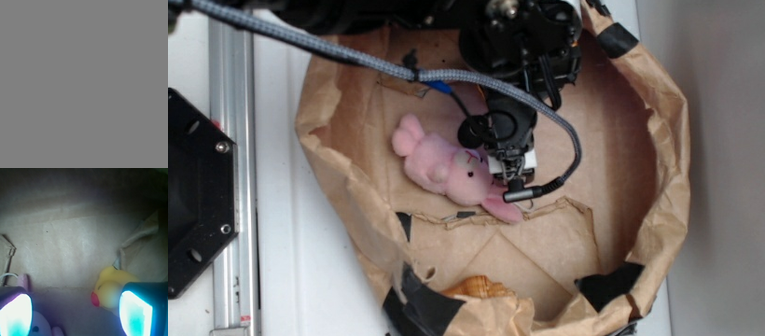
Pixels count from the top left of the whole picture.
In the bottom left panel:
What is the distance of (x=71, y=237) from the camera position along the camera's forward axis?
105mm

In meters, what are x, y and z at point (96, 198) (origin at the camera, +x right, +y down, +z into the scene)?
(0.011, -0.049, 0.107)

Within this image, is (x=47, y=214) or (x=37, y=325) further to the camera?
(x=47, y=214)

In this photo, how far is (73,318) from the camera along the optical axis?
0.313 ft

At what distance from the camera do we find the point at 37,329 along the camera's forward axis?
0.245ft

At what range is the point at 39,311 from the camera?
0.314 ft

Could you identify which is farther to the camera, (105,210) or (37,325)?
(105,210)

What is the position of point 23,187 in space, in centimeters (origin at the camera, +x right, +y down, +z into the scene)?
(-5.3, -5.8, 9.4)

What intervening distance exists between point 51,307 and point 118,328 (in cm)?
5.8

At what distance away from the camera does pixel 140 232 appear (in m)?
0.088

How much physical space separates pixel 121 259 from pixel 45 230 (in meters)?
0.073

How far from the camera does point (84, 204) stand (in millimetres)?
107

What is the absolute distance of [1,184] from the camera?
8.8 centimetres

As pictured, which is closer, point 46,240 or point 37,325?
point 37,325

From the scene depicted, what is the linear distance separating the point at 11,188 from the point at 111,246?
103mm

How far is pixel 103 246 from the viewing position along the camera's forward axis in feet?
0.340

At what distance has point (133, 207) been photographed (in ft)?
0.351

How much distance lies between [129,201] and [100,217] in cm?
3.0

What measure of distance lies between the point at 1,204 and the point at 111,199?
0.106 m

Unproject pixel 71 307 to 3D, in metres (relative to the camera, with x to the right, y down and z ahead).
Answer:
(-0.011, 0.048, 0.097)
